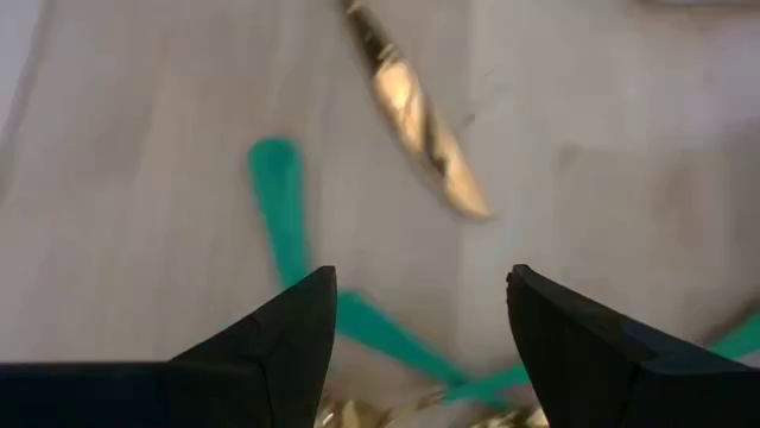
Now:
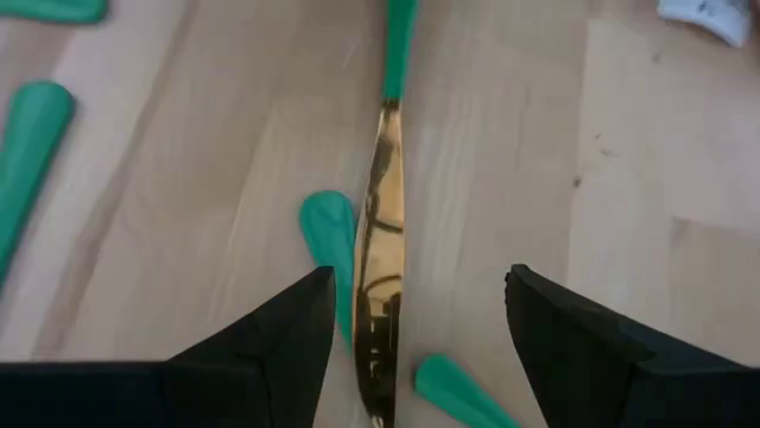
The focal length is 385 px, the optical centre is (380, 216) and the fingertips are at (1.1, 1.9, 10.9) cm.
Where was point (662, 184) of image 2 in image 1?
[549, 115]
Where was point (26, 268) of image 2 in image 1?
out of view
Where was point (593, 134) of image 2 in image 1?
[482, 73]
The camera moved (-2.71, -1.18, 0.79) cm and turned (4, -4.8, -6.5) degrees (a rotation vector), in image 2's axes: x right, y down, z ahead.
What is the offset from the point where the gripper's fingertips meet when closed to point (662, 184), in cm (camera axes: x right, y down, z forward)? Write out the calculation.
In image 1: (549, 115)
Lens distortion: small
Corrected for the turn = (549, 115) rotated by (-4, 4.8, 6.5) degrees = (596, 162)
Disparity in x = 596 − 662 = -66 px
Pixels from centre = 596 − 380 = 216 px
Depth = (focal length × move right − pixels from centre × move ahead) ÷ disparity = (385 × (-2.71) − 216 × 0.79) ÷ (-66) = (-1043.35 − 170.64) ÷ (-66) = -1213.99 ÷ (-66) = 18.4 cm
Right of the camera = (x − centre x) × depth ÷ focal length = (662 − 380) × 18.4 ÷ 385 = 13.5 cm
Down from the camera = (y − centre y) × depth ÷ focal length = (184 − 216) × 18.4 ÷ 385 = -1.5 cm
Offset = (right, down, depth) − fingertips = (13.5, -1.5, 18.4) − (1.1, 1.9, 10.9) = (12.4, -3.4, 7.5) cm
Between the fingers? no
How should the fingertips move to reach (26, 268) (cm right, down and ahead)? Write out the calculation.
In image 1: out of view, so can't triangulate
Depth by eye ≈ 14.5 cm
Right of the camera ≈ -13.5 cm
Down from the camera ≈ 2.0 cm
Offset = (right, down, depth) − fingertips = (-13.5, 2.0, 14.5) − (1.1, 1.9, 10.9) = (-14.6, 0.1, 3.6) cm
Between the fingers? no
